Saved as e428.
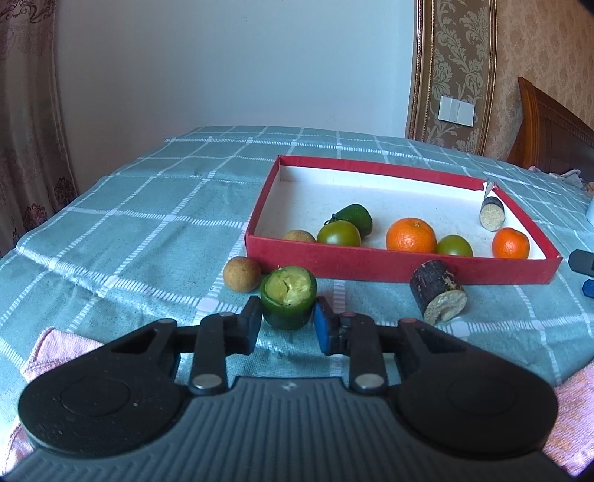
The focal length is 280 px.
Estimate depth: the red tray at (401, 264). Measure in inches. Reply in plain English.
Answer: 7.5 inches or so.
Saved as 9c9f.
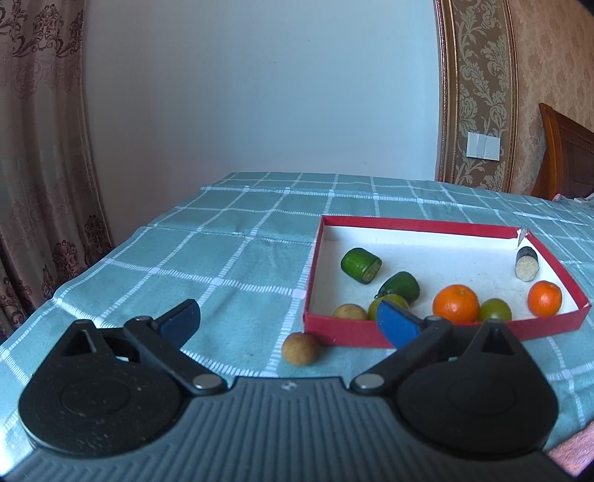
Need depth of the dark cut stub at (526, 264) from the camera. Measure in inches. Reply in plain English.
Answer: About 9.7 inches.
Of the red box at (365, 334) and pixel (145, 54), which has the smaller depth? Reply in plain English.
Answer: It's the red box at (365, 334).
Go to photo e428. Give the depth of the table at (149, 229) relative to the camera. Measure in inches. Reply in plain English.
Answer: Approximately 10.3 inches.
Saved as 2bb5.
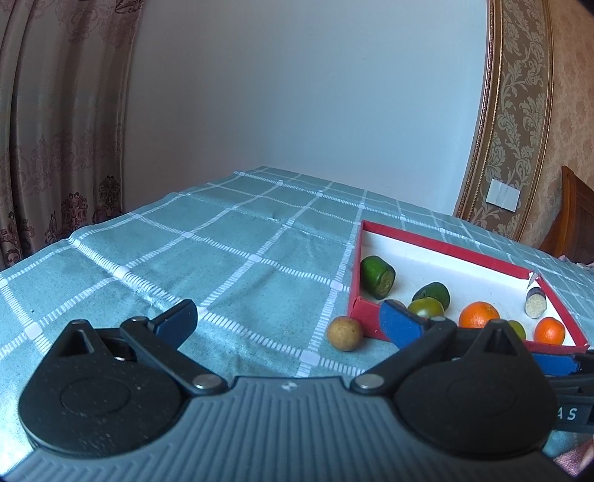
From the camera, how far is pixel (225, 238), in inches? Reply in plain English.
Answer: It's about 12.8 inches away.
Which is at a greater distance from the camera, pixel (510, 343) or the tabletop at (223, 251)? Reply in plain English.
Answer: Probably the tabletop at (223, 251).
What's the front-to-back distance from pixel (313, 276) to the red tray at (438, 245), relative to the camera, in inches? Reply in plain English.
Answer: 2.6 inches more distance.
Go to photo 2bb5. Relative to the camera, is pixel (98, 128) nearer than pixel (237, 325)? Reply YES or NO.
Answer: NO
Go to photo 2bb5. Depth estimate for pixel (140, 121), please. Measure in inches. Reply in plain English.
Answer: Roughly 33.0 inches from the viewpoint.
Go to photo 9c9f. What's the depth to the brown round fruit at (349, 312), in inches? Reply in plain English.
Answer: It's 8.1 inches away.
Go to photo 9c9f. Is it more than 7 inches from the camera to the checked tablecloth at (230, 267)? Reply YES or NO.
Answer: YES
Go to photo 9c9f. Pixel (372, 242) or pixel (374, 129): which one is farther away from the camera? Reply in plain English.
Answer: That's pixel (374, 129).
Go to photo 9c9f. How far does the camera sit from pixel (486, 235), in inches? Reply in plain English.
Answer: Maybe 12.8 inches.
